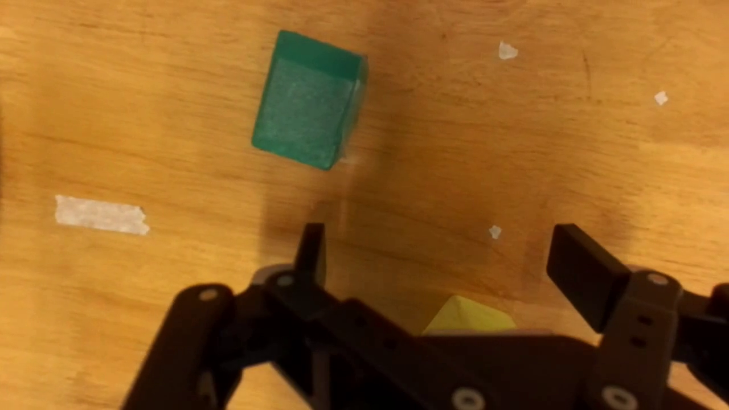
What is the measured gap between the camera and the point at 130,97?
17.4 cm

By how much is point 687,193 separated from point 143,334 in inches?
9.71

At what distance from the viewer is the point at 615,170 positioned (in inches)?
6.73

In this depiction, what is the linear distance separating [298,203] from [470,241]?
0.076 meters

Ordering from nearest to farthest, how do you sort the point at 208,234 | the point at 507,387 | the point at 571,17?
1. the point at 507,387
2. the point at 571,17
3. the point at 208,234

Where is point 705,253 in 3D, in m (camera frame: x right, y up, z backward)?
(0.143, -0.020, -0.176)

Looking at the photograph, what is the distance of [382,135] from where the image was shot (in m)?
0.172

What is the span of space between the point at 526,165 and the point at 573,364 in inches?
3.96

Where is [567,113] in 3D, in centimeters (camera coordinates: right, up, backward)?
(8.1, 3.7, -16.7)

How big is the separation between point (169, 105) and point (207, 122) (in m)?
0.017

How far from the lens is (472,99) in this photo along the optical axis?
0.168 meters

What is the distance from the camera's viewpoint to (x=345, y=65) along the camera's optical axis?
129 mm

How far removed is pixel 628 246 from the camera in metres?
0.177

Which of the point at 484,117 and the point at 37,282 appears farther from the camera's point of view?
the point at 37,282

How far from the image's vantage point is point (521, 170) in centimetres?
17.3

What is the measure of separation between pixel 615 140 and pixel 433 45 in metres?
0.083

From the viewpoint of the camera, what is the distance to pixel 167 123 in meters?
0.176

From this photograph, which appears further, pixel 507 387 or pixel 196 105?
pixel 196 105

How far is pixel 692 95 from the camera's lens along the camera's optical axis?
0.164 meters

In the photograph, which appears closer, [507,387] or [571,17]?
[507,387]

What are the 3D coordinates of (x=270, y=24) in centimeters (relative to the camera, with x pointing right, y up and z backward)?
(-3.8, 7.2, -16.6)

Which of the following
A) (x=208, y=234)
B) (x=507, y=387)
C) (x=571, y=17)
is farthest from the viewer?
(x=208, y=234)

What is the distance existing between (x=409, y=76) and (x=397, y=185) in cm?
4.4
